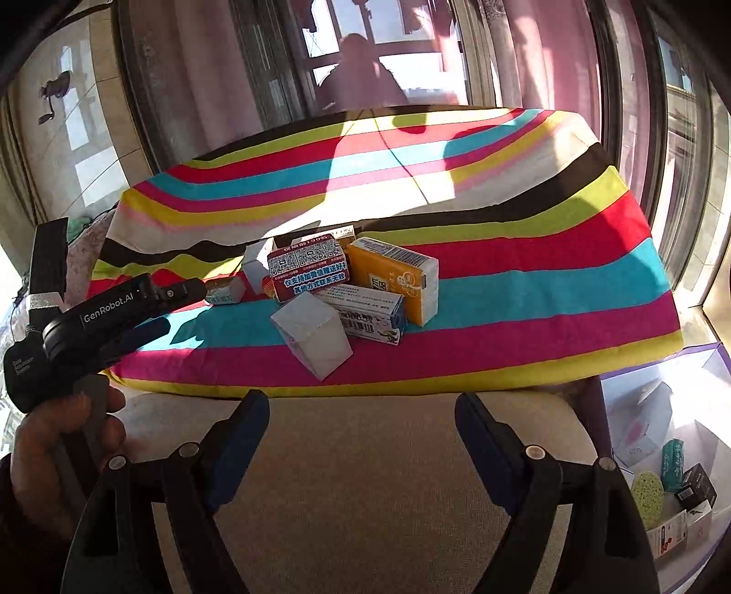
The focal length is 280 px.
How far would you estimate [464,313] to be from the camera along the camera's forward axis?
0.217 m

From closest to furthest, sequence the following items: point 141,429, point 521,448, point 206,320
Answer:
1. point 521,448
2. point 141,429
3. point 206,320

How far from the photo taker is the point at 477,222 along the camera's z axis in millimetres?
323

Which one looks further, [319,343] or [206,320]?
[206,320]

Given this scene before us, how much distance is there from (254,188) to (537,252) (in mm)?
520

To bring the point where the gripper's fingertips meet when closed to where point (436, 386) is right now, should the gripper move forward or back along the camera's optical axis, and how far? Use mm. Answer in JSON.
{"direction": "forward", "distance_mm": 48}

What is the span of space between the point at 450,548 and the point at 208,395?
216 millimetres

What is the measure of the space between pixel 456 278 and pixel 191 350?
270mm

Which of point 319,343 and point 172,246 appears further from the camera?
point 172,246

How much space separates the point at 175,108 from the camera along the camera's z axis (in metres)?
0.572

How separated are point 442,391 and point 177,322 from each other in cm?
30.1

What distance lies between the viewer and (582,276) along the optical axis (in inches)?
8.60

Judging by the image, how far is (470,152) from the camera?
0.421m

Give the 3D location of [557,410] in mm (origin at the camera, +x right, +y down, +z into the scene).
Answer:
(137, 66, 153)

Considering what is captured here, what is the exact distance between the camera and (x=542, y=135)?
303 millimetres

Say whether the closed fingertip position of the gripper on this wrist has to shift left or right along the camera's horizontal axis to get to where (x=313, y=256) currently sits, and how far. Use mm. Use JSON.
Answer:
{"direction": "left", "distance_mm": 36}

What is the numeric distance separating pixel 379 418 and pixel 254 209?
1.513 feet

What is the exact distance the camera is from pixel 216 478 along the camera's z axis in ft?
0.200

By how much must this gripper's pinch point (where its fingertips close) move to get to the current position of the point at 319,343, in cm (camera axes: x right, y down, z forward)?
(-2.8, -1.8, 5.0)

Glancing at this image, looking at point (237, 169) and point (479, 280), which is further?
point (237, 169)

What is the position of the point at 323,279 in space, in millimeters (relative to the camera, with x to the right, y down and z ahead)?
(-28, -27, 209)

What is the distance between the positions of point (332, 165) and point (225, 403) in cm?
47.9

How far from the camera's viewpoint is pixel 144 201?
0.413m

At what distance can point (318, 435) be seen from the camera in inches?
6.37

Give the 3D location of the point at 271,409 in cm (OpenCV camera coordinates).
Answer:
(-6.4, 6.7, 18.7)

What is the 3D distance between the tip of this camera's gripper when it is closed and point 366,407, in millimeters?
51

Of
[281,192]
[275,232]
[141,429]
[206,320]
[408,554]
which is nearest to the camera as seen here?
[408,554]
